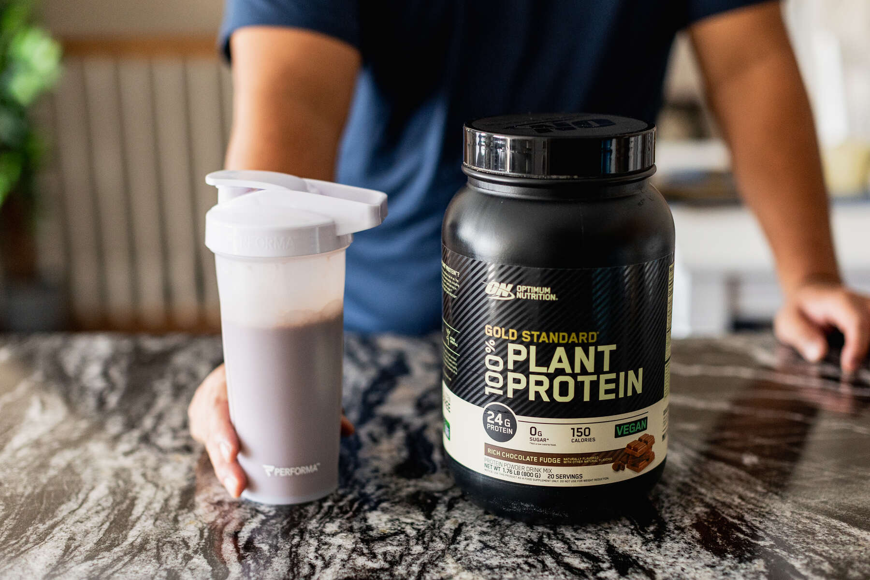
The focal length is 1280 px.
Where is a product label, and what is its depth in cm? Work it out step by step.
Location: (557, 369)
Endpoints: (443, 345), (668, 394)
Apparent span = √((668 - 443)² + (394 - 345)²) = 230 px
Physical span ≈ 14.6 cm
Depth = focal length · physical span / apparent span = 1280 · 14.6 / 230 = 81.3 cm
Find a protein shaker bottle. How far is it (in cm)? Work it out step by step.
Location: (283, 320)
Endpoints: (283, 174), (286, 502)
Apparent span = √((286 - 283)² + (502 - 174)²) = 328 px
Physical span ≈ 21.9 cm
Depth = focal length · physical span / apparent span = 1280 · 21.9 / 328 = 85.5 cm
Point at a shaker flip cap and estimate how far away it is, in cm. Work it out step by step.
Location: (285, 214)
Endpoints: (205, 216), (384, 212)
Apparent span = √((384 - 205)² + (216 - 212)²) = 179 px
Physical span ≈ 11.6 cm
Depth = focal length · physical span / apparent span = 1280 · 11.6 / 179 = 82.9 cm
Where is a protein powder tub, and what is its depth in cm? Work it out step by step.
Location: (557, 315)
Endpoints: (553, 521), (560, 117)
Apparent span = √((560 - 553)² + (521 - 117)²) = 404 px
Physical span ≈ 25.6 cm
Depth = focal length · physical span / apparent span = 1280 · 25.6 / 404 = 81.1 cm
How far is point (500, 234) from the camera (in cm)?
79.8
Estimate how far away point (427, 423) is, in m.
1.03
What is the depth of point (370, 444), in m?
0.99
